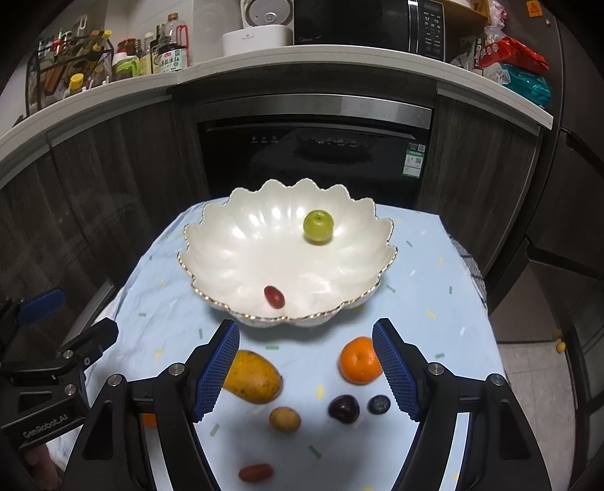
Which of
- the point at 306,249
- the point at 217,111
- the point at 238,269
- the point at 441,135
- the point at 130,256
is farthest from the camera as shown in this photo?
the point at 217,111

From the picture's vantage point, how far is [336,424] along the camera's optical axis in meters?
0.18

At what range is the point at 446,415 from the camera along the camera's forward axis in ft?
0.16

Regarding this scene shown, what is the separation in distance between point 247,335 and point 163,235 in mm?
267

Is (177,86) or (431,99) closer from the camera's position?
(431,99)

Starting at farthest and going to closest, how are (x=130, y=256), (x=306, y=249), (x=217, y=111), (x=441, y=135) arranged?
(x=217, y=111) → (x=130, y=256) → (x=441, y=135) → (x=306, y=249)

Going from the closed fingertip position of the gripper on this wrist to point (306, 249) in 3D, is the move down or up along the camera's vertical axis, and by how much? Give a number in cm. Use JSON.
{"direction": "up", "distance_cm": 5.2}

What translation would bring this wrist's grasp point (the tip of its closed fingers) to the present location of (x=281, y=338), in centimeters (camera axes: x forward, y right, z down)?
(12.2, -2.8, 5.1)

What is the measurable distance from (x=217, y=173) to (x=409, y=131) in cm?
51.5

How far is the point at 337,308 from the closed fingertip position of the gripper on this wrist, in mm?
87

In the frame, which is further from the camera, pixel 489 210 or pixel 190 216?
pixel 489 210

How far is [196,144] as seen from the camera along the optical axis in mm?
544

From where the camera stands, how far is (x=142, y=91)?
31.8 centimetres

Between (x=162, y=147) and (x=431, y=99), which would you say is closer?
(x=431, y=99)

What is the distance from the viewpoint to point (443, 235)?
37.6 centimetres

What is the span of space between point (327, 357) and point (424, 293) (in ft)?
0.54

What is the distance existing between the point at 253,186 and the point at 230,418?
0.56m

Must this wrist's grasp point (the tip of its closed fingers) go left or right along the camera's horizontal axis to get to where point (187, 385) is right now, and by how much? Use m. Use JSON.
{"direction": "left", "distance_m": 0.043}

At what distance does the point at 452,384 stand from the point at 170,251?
41.1 cm

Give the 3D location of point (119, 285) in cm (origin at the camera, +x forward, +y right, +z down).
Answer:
(40.5, -42.6, 5.8)

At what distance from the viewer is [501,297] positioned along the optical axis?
52.0cm

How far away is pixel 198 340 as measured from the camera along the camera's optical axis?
242mm

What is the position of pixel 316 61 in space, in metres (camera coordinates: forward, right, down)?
(0.342, 0.022, -0.400)

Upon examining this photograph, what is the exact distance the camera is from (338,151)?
496 mm

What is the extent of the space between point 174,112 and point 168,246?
1.294ft

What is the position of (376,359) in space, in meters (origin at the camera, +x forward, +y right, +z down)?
(0.194, 0.065, 0.092)

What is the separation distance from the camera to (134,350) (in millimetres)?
219
